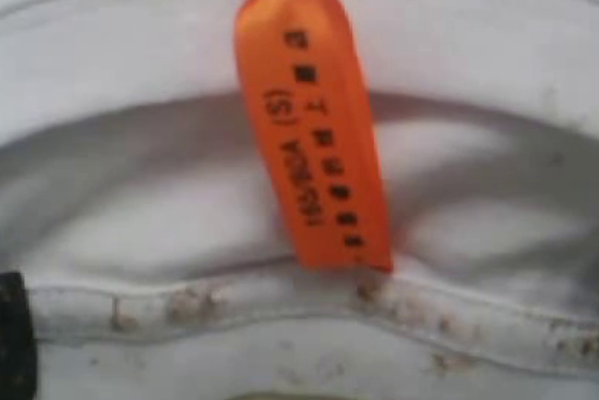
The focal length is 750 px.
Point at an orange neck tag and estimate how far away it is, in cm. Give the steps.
Pixel: (301, 78)
Opposite edges: (257, 142), (370, 116)
Size in the image = √((370 − 257)² + (142 − 116)²) = 116 px
Actual size ≈ 1.6 cm
Distance = focal length × actual size ÷ size in the image = 750 × 1.6 ÷ 116 = 10.3 cm
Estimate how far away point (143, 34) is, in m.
0.106
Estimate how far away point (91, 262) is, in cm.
12.1
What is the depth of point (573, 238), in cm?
11.7
